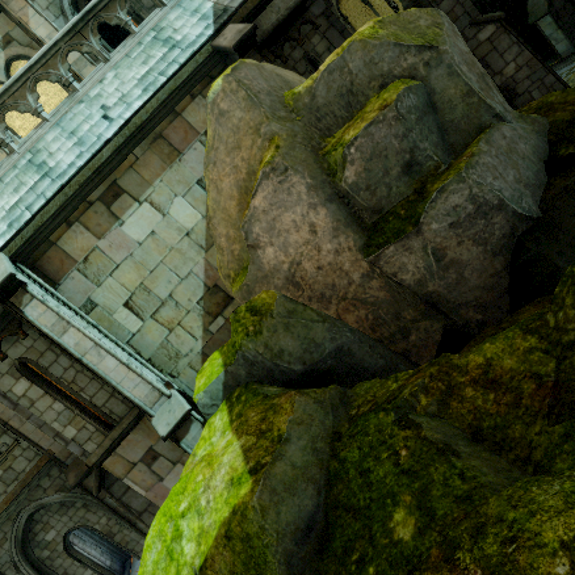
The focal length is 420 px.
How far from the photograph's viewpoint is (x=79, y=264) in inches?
354

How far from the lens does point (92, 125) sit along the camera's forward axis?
9.10 meters

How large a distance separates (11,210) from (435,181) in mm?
8317

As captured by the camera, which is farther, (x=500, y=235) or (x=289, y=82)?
(x=289, y=82)

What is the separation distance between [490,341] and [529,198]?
11.2ft

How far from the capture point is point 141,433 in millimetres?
9493

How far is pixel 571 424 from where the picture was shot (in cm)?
287

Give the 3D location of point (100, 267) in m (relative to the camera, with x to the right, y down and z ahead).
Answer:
(-4.09, -0.44, 9.12)

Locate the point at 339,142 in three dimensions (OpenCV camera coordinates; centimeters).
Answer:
(84, -234, 683)

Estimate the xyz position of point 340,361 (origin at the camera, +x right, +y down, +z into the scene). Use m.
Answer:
(0.74, 1.03, 5.84)

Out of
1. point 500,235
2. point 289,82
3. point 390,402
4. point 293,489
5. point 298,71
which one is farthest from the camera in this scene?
point 298,71

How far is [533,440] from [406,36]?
6.61 metres

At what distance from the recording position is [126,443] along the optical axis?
9.42 meters

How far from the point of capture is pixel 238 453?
4.36 metres

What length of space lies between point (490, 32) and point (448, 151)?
922 centimetres

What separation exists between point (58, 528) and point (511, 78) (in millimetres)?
19028

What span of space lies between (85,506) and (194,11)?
43.0ft

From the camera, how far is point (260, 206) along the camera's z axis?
22.9 ft

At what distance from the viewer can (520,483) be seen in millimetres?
2317

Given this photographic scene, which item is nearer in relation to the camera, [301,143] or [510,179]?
[510,179]

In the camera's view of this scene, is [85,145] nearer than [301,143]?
No

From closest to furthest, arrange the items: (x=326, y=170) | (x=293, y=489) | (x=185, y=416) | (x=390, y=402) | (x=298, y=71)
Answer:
1. (x=293, y=489)
2. (x=390, y=402)
3. (x=326, y=170)
4. (x=185, y=416)
5. (x=298, y=71)

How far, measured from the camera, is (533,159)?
674cm
